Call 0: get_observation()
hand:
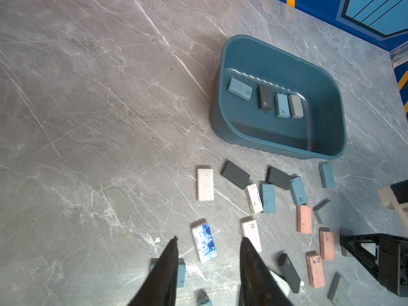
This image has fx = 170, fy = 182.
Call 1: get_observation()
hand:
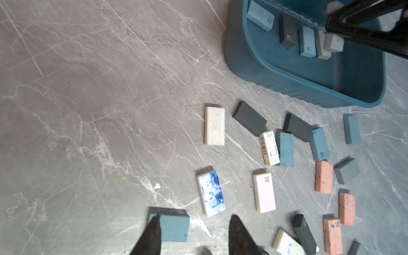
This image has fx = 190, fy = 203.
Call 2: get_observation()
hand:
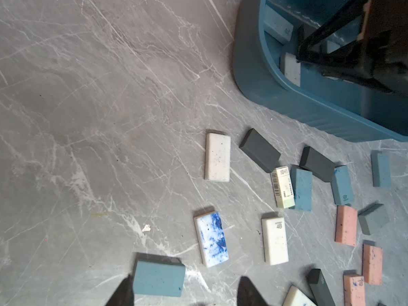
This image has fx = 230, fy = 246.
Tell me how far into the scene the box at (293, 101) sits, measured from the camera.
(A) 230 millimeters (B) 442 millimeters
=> (A)
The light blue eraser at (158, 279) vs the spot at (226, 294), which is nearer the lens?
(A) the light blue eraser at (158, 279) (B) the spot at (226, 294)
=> (A)
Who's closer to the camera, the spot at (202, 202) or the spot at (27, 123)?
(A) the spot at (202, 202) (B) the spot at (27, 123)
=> (B)
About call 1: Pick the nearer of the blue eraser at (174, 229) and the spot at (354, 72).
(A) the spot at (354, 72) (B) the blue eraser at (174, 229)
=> (B)
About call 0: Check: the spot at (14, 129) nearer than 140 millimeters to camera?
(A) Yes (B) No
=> (B)
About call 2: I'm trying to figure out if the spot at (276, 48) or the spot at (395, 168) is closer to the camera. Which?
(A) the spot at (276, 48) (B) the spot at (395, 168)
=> (A)
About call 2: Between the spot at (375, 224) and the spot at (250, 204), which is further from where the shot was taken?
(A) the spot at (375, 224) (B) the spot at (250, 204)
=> (A)
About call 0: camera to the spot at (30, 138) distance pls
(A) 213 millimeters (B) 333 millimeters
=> (A)
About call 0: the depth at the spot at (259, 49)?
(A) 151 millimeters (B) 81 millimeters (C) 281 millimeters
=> (C)
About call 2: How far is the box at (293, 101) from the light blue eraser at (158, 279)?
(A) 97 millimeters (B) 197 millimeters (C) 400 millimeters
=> (B)
